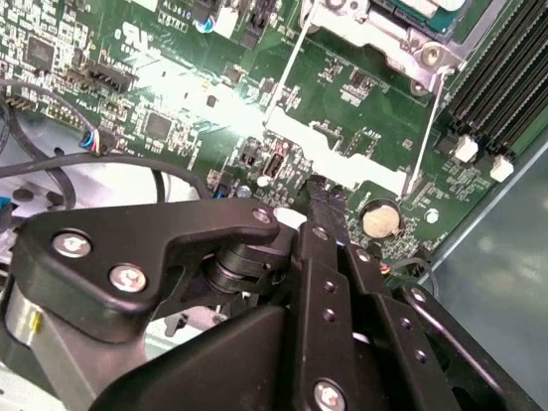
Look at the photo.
i need the depth for the chip at (41, 52)
Roughly is fine. Use a full sentence.

From the viewpoint of this photo, the chip at (41, 52) is 0.18 m away.

